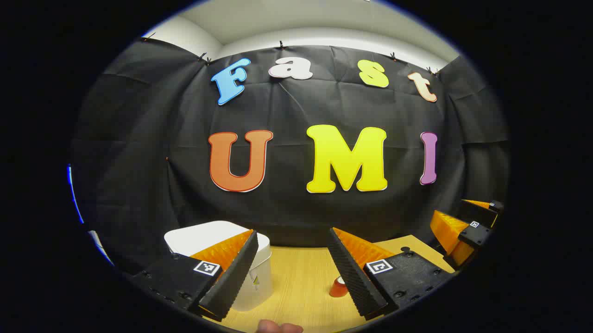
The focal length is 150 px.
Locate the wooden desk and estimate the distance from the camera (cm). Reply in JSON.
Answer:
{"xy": [301, 273], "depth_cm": 43.4}

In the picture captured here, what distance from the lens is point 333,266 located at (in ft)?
1.527

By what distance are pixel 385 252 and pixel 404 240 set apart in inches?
31.20

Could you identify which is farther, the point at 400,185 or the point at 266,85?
the point at 266,85

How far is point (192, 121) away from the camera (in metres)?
0.590

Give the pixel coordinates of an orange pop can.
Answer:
(337, 288)

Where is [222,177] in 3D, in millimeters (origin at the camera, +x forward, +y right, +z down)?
(577, -311, 34)

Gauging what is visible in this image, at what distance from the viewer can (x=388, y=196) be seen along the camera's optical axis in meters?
0.528

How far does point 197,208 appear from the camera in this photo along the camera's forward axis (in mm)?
584

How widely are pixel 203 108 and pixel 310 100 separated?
546 mm

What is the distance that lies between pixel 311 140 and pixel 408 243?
0.784m

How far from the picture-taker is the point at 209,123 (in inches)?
23.47

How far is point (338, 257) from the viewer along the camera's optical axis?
0.104 metres

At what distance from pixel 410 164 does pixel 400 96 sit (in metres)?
0.425

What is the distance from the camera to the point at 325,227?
579 mm

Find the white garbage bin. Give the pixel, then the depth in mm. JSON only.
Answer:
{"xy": [217, 237], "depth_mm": 266}

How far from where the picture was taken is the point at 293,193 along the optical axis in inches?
22.50

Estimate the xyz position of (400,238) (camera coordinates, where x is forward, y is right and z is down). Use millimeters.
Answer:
(591, 588, 431)
